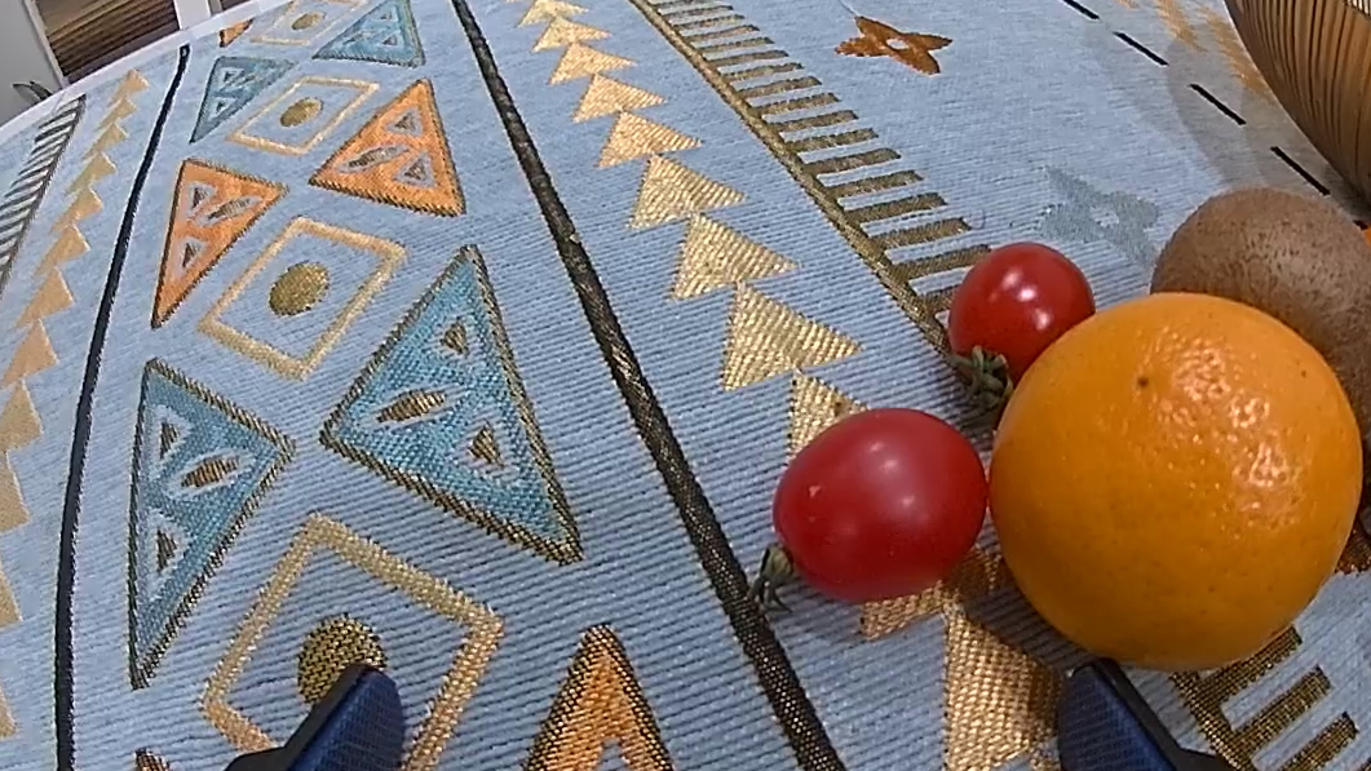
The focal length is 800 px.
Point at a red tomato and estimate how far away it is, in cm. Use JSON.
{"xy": [884, 500], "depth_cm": 10.8}
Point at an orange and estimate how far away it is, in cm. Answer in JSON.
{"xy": [1177, 459], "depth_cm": 8.7}
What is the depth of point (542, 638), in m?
0.12
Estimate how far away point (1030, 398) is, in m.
0.10
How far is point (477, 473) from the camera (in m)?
0.14
